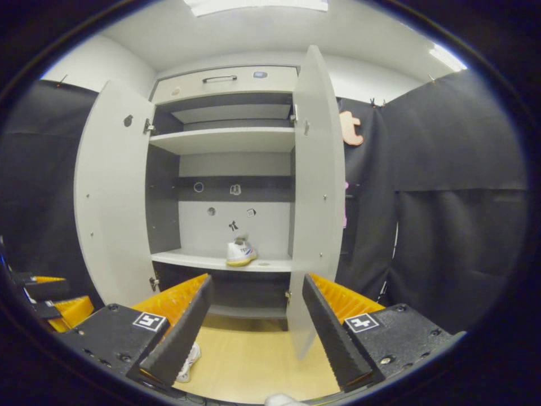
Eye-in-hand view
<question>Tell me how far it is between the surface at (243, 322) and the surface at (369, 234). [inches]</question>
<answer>35.9 inches</answer>
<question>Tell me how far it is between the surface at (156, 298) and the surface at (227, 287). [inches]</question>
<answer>27.2 inches</answer>
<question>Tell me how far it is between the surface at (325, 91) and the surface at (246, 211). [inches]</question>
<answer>24.5 inches</answer>
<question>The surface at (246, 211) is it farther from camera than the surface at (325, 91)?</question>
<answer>yep</answer>
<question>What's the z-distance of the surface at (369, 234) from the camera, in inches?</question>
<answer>39.6 inches</answer>
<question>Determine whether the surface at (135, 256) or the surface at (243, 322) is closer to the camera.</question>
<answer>the surface at (135, 256)</answer>
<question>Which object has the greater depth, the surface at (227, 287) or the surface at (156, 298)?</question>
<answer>the surface at (227, 287)</answer>
